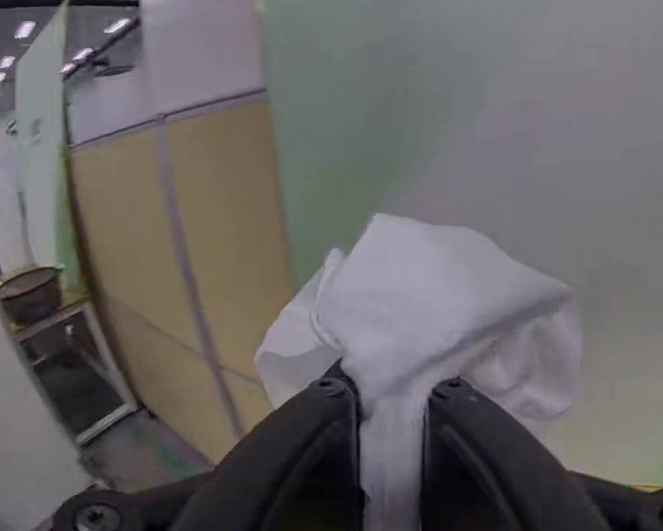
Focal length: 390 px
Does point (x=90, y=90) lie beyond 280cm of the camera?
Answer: yes
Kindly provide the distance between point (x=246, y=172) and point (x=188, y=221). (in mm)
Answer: distance from point (x=246, y=172) to point (x=188, y=221) is roughly 280mm
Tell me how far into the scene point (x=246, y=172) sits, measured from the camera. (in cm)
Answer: The distance from the camera to point (x=246, y=172) is 71.9cm.
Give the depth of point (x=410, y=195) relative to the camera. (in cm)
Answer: The estimated depth of point (x=410, y=195) from the camera is 53.0cm.
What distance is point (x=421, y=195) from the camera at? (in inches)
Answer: The camera sees point (x=421, y=195) at a depth of 20.5in.
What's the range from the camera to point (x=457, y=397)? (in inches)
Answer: Point (x=457, y=397) sits 3.4in from the camera.
